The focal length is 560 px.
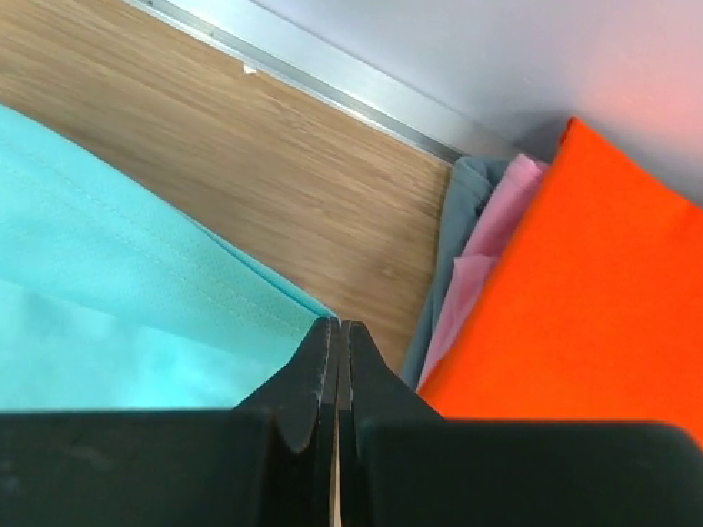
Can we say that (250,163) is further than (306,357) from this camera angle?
Yes

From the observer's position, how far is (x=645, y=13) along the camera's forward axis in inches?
7.92

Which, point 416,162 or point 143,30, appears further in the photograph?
point 416,162

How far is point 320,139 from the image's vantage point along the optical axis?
283 mm

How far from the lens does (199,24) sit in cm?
26.6

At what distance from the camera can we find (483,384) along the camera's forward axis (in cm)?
21.1

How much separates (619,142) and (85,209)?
0.26 meters

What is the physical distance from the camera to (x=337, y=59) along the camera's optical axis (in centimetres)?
29.0

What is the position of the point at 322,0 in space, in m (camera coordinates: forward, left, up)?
(0.260, 0.014, 0.122)

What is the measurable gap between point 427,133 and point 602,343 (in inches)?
5.60

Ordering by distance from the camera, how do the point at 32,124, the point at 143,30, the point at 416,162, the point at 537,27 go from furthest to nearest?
the point at 416,162
the point at 143,30
the point at 537,27
the point at 32,124

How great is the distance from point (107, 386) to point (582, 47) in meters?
0.24

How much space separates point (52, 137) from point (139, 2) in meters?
0.09

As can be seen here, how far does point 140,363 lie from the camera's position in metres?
0.23

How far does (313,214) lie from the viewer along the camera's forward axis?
280 mm

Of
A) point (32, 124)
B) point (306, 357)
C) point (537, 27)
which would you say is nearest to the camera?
point (306, 357)

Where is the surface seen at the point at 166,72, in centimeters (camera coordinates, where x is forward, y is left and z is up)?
(25.9, 8.6, 8.9)

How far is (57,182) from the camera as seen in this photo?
206mm

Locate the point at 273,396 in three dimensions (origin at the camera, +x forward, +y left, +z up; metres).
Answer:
(0.093, 0.013, -0.022)

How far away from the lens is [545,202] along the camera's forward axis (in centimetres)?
24.9

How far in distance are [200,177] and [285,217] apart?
44 millimetres

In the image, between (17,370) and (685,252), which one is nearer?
(17,370)

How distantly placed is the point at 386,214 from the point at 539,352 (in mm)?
109
